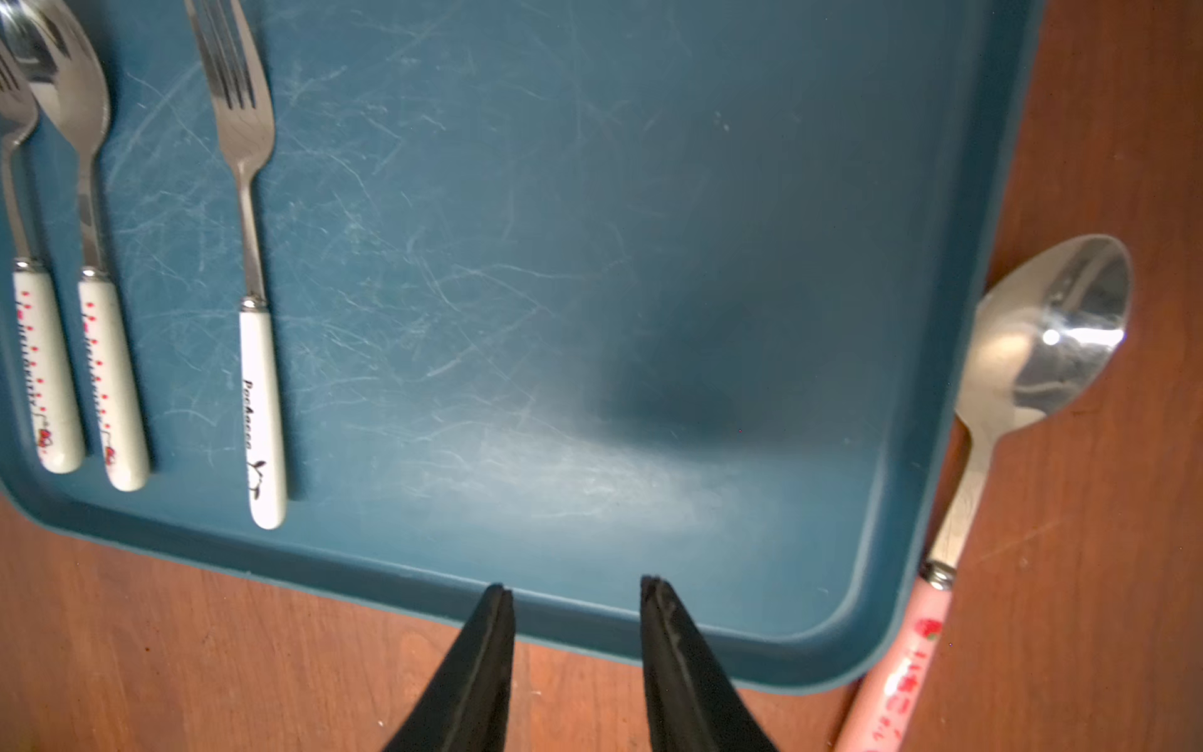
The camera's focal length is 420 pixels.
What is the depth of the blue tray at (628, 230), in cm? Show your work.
True span ≈ 30.1 cm
Opposite edges: (102, 177), (959, 357)
Apparent span = √((959 - 102)² + (357 - 177)²) = 876 px
Distance from the camera = focal length × true span / apparent span = 420 × 30.1 / 876 = 14.4 cm
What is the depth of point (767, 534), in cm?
14.2
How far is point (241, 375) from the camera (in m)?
0.158
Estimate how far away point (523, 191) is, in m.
0.138
